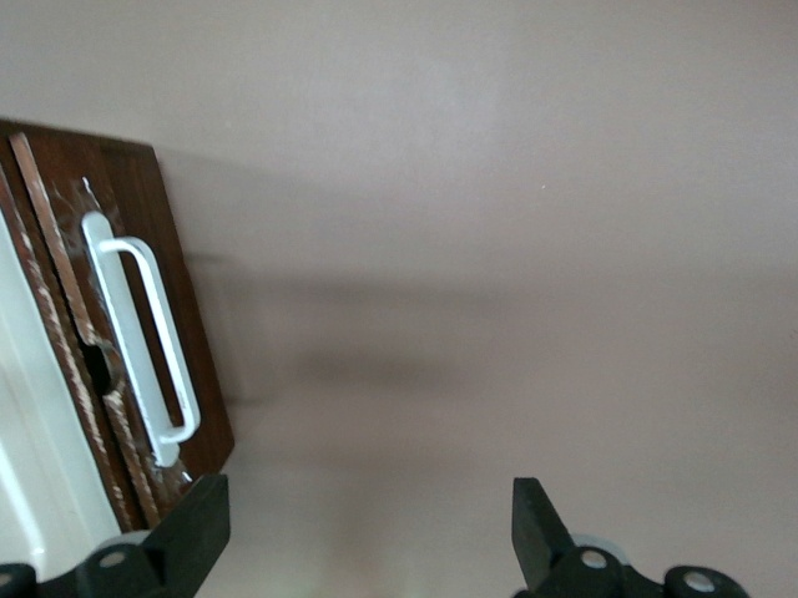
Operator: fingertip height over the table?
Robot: around 38 cm
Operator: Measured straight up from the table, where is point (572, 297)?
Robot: around 0 cm
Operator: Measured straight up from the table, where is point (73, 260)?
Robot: around 19 cm
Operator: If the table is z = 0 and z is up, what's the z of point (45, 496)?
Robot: around 25 cm
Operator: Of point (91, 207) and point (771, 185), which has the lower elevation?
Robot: point (771, 185)
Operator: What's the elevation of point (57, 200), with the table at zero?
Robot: around 18 cm
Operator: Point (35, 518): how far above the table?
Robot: around 26 cm
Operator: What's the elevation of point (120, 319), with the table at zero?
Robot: around 16 cm
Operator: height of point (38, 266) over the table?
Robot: around 20 cm
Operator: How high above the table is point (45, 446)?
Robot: around 24 cm
